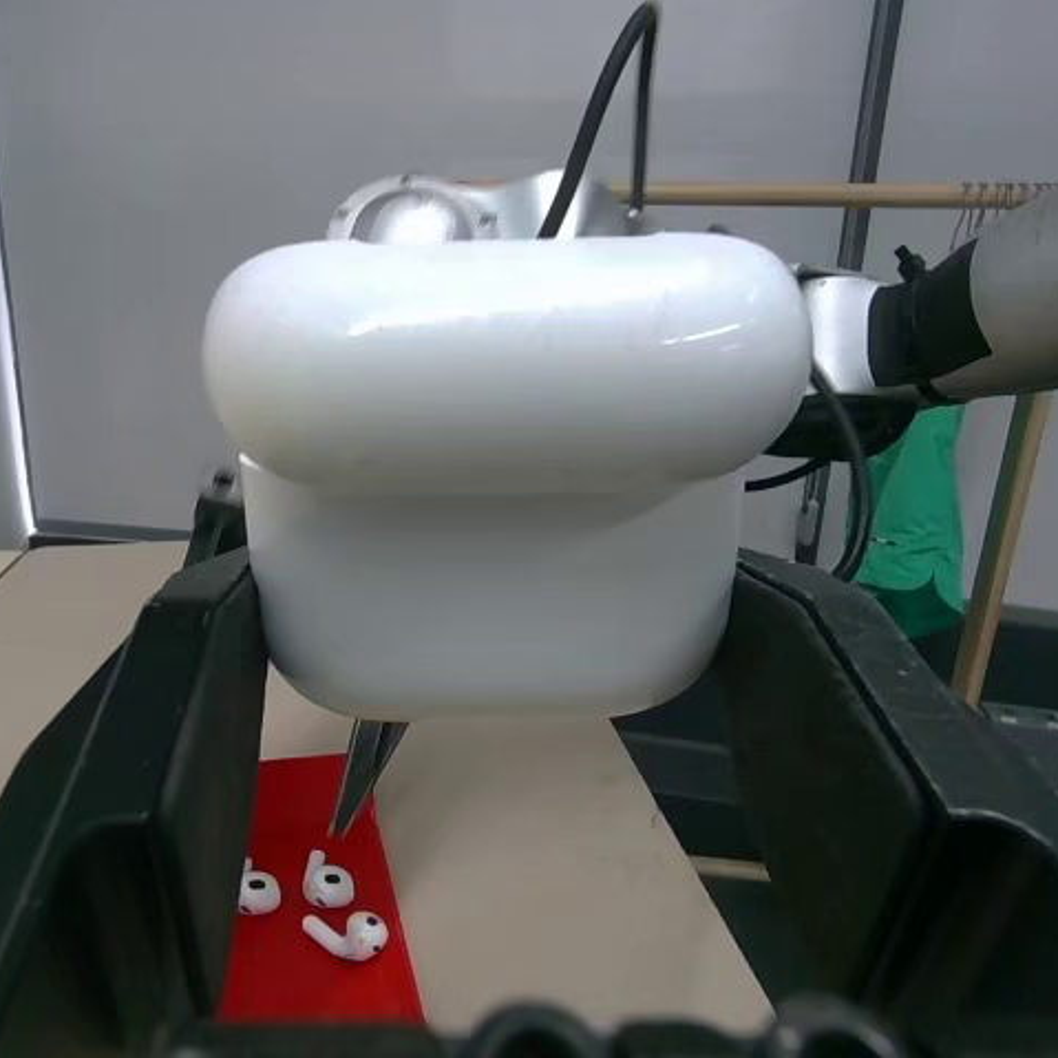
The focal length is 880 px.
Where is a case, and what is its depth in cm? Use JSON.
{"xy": [500, 506], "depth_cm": 8.4}
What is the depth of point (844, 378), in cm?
34.7
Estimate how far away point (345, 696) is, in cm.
9.3
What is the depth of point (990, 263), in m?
0.31
